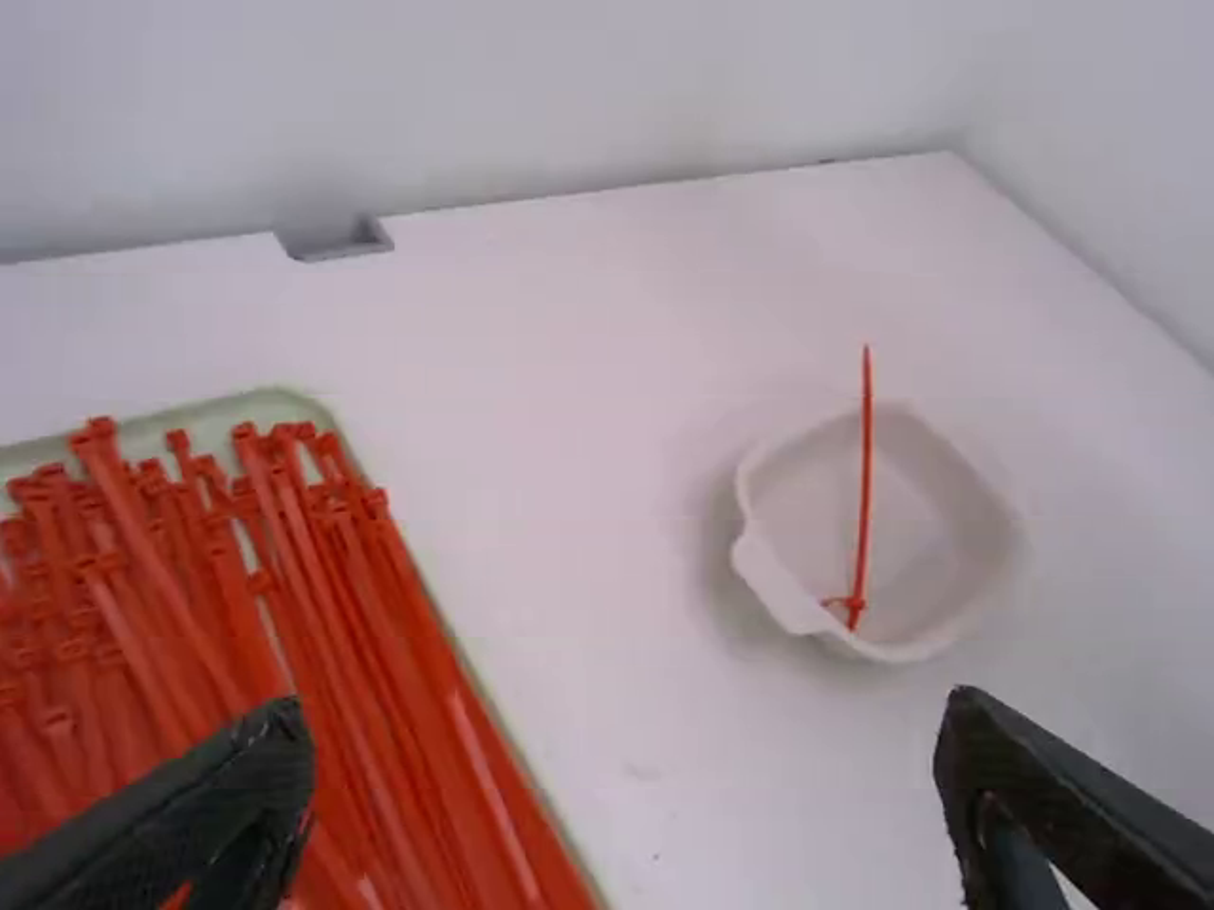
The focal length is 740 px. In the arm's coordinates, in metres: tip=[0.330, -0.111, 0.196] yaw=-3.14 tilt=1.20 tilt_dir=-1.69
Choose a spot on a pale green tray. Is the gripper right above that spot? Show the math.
Pale green tray: pixel (285, 406)
Going straight down, the gripper lands: below the image
Error right in the image ≈ -0.115 m
Error up in the image ≈ 0.231 m
Image right, in the arm's axes = (cos(yaw), sin(yaw)) = (cos(-3.14), sin(-3.14)) = (-1.000, -0.002)
Image up, in the arm's axes = (-sin(yaw), cos(yaw)) = (0.002, -1.000)
Move = error right × image right + error up × image up = -0.115 × (-1.000, -0.002) + 0.231 × (0.002, -1.000) = (0.115, -0.231) m
Target = tip + move = (0.330, -0.111) + (0.115, -0.231) = (0.445, -0.342) m
Length of the move = √(0.115² + (-0.231)²) = 0.258 m
Lined up (within 0.02 m)? 0.258 ≥ 0.02, so no
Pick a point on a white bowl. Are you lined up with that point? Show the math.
White bowl: pixel (949, 476)
Going straight down, the gripper lands: below the image
Error right in the image ≈ 0.288 m
Error up in the image ≈ 0.278 m
Image right, in the arm's axes = (cos(yaw), sin(yaw)) = (cos(-3.14), sin(-3.14)) = (-1.000, -0.002)
Image up, in the arm's axes = (-sin(yaw), cos(yaw)) = (0.002, -1.000)
Move = error right × image right + error up × image up = 0.288 × (-1.000, -0.002) + 0.278 × (0.002, -1.000) = (-0.287, -0.279) m
Target = tip + move = (0.330, -0.111) + (-0.287, -0.279) = (0.043, -0.390) m
Length of the move = √((-0.287)² + (-0.279)²) = 0.400 m
Lined up (within 0.02 m)? 0.400 ≥ 0.02, so no
